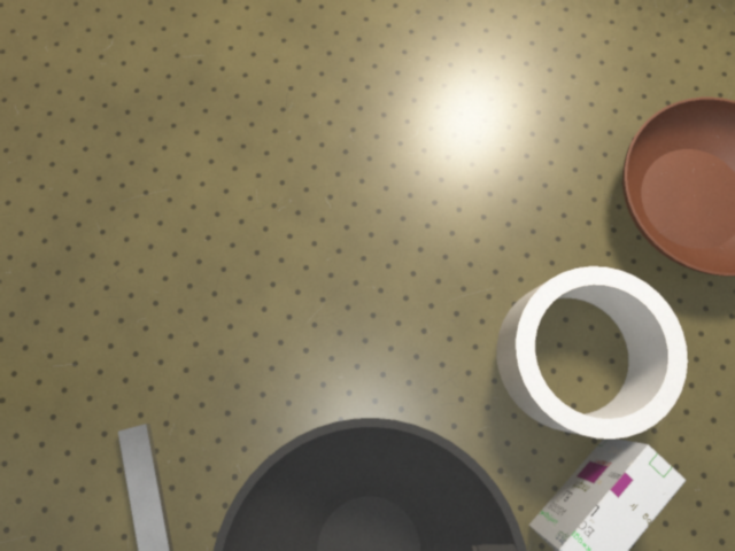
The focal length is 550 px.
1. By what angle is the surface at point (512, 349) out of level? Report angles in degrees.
about 88 deg
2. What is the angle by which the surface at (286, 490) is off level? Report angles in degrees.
about 51 deg
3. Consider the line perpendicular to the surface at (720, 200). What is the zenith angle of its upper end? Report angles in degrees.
about 0 deg
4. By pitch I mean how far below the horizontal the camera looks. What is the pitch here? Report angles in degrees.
about 78 deg
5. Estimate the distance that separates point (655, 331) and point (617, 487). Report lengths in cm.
about 9 cm
